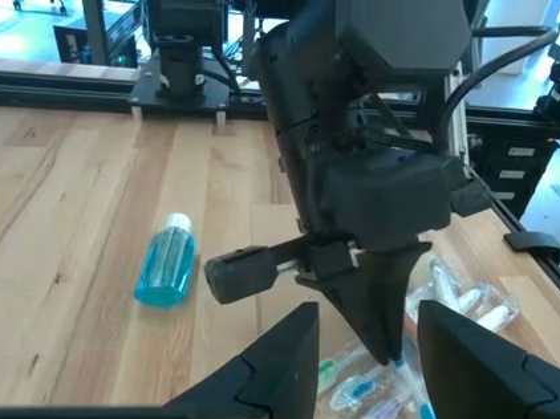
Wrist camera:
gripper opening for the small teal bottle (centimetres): 3.6
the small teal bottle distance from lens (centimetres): 32.1
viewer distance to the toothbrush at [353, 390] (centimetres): 27.6
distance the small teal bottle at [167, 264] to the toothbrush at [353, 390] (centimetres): 16.5
